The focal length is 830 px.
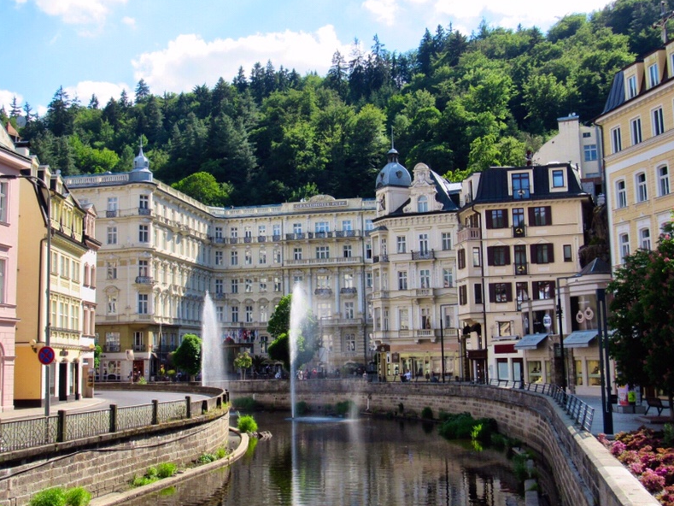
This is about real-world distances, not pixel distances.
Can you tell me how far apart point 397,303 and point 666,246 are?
47328mm

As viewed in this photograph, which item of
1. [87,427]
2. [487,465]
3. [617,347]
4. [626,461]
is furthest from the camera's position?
[487,465]

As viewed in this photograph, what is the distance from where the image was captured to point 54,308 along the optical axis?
42.8 metres

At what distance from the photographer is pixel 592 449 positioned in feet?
62.4

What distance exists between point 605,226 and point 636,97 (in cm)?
1647

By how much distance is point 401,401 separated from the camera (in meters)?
63.9

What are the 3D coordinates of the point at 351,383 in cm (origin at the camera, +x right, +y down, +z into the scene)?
(120, 1088, 6968)

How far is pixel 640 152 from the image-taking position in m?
41.1

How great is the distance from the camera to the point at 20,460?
821 inches

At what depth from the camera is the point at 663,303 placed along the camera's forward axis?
1014 inches

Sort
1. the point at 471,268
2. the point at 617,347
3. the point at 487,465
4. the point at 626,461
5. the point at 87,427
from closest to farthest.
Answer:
the point at 626,461 < the point at 87,427 < the point at 617,347 < the point at 487,465 < the point at 471,268

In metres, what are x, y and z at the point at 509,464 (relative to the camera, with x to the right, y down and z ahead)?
(7.40, 9.08, 36.10)

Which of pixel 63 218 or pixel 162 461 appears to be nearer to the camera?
pixel 162 461

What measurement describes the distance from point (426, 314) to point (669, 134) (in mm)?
35785

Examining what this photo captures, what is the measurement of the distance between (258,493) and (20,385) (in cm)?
1576

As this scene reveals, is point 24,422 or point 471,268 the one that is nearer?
point 24,422

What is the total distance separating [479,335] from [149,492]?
131ft

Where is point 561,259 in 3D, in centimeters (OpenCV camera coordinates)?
(1548, 44, 5789)

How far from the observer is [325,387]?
235ft

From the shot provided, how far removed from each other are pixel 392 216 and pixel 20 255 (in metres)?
40.2

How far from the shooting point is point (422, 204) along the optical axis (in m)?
74.0

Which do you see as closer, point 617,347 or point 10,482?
point 10,482

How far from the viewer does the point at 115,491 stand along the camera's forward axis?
26089 mm
